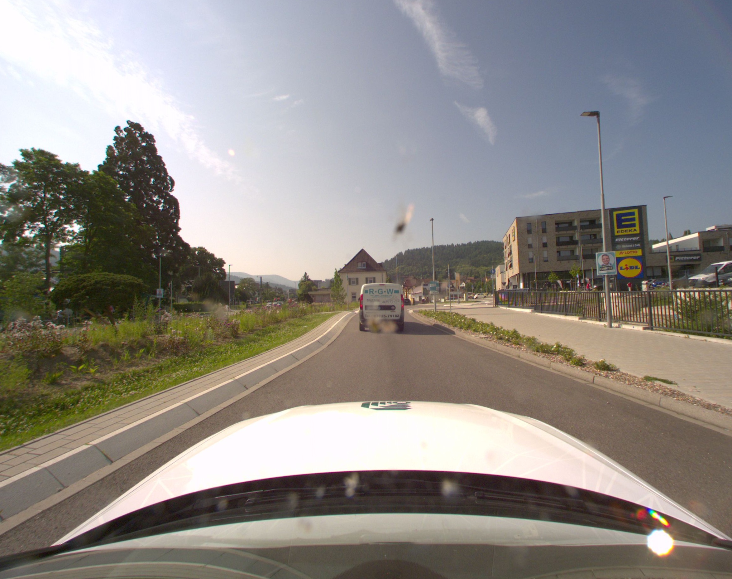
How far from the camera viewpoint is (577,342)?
7954 millimetres

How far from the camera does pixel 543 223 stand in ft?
206

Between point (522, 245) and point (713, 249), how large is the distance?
32886 mm

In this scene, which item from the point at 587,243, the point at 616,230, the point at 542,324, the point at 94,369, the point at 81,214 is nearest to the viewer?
the point at 94,369

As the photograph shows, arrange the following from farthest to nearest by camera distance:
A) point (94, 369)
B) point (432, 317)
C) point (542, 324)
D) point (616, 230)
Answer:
1. point (616, 230)
2. point (432, 317)
3. point (542, 324)
4. point (94, 369)

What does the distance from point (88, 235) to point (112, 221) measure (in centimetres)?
393

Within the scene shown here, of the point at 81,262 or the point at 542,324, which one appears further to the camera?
the point at 81,262

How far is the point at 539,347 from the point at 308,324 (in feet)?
31.2

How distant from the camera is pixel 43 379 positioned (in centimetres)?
527

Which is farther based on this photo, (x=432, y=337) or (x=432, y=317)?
(x=432, y=317)

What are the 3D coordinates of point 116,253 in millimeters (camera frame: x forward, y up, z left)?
(33543, 3775, 26358)

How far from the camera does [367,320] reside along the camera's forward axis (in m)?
11.0

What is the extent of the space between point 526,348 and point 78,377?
9016mm

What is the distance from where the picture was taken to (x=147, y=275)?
35.4 meters

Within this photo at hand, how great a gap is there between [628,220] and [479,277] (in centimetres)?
1639

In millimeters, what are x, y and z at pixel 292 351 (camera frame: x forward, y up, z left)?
(6982, -1389, 1633)

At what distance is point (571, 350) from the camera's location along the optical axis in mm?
7057

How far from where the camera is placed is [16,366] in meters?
4.88

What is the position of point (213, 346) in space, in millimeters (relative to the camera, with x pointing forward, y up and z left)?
(8310, -1497, 4032)

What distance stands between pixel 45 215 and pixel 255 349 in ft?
120

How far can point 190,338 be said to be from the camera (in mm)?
8008

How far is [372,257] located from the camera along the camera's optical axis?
7643 centimetres

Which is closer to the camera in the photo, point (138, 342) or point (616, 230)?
point (138, 342)
